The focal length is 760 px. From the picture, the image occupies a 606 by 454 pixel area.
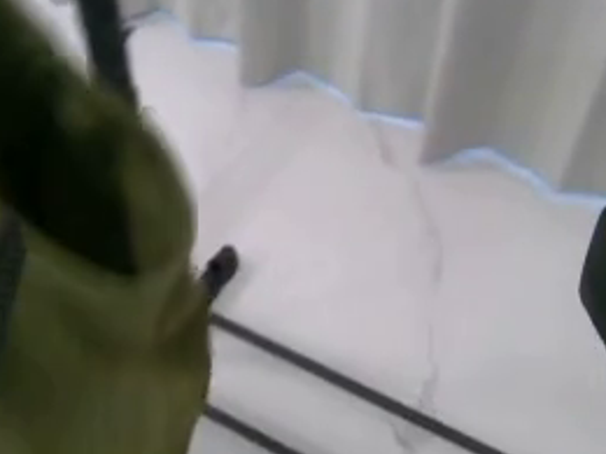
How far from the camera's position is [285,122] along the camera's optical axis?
1.529 metres

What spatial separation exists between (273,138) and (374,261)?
0.346 metres

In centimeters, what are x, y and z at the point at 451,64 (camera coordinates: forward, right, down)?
(131.0, 24.6, -27.7)

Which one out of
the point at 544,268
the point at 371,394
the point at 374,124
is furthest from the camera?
the point at 374,124

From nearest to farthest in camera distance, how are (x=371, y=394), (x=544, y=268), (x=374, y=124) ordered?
(x=371, y=394) < (x=544, y=268) < (x=374, y=124)

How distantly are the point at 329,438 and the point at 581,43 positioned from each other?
0.730 metres

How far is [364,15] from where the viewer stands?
139.5cm

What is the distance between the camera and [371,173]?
145.0cm

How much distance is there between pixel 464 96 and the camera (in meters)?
1.365

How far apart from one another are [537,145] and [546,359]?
0.406 metres

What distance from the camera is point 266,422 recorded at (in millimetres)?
1124

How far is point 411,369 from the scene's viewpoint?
1.192 metres

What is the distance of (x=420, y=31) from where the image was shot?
4.532 feet

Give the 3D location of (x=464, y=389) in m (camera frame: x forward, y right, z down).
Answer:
(1.176, 0.246, 0.251)

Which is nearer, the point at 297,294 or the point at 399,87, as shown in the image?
the point at 297,294

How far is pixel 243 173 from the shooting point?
143.7 cm

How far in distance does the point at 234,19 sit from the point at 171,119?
233 millimetres

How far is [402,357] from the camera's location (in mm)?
1207

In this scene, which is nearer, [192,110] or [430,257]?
[430,257]

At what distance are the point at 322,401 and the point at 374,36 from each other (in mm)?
683

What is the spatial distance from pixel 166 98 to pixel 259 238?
16.41 inches

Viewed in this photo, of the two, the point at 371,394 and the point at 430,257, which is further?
the point at 430,257

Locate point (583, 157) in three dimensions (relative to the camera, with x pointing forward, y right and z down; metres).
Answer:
(1.353, 0.484, -0.122)
